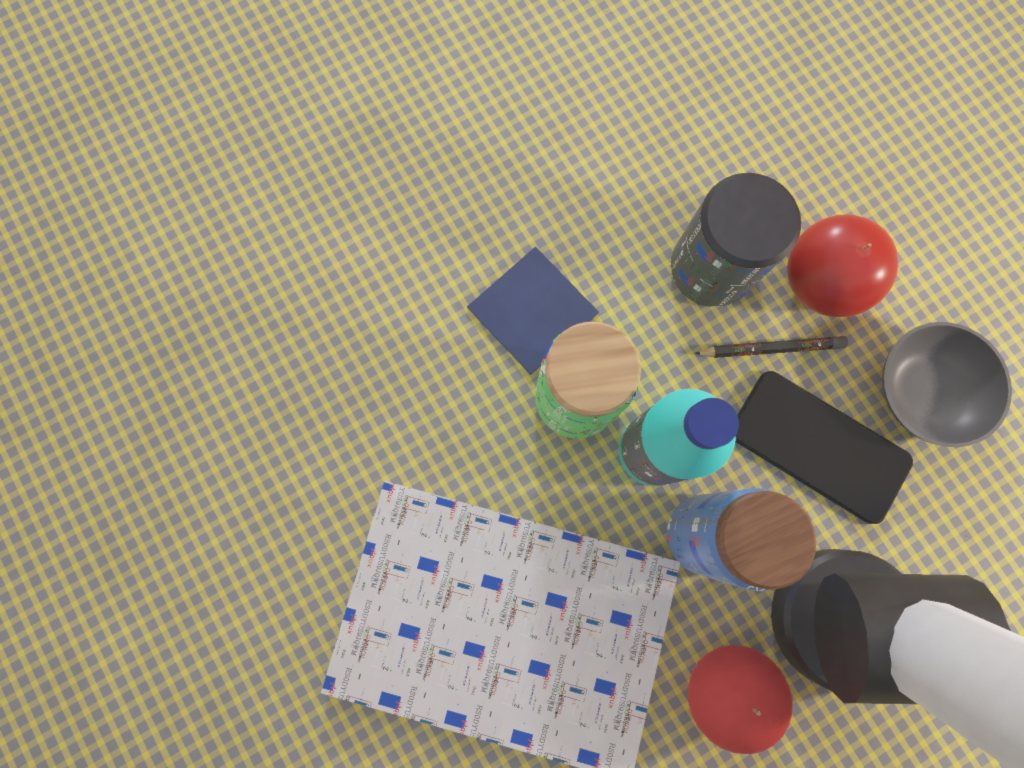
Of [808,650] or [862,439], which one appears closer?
[808,650]

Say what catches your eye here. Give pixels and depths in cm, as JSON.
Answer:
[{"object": "tile", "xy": [531, 308], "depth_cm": 63.7}, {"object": "pencil", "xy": [775, 347], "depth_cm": 62.6}]

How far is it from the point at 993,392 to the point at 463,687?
19.30 inches

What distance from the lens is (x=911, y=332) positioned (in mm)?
606

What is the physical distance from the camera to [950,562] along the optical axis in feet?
1.985

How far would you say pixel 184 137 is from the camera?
2.191 ft

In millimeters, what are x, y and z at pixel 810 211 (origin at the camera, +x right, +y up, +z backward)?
(265, 153, -659)

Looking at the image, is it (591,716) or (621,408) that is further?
(591,716)

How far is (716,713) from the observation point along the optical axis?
525 millimetres

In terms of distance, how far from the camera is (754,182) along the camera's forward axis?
0.545 m

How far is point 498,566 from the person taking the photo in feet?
1.925

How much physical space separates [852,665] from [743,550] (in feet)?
0.354

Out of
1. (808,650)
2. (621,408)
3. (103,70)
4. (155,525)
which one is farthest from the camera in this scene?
(103,70)

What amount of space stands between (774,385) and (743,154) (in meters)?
0.213

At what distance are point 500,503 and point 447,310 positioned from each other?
171 millimetres

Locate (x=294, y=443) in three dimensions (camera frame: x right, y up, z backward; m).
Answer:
(-0.181, -0.050, -0.619)

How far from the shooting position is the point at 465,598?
582 mm

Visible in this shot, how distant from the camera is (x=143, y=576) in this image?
0.599 metres
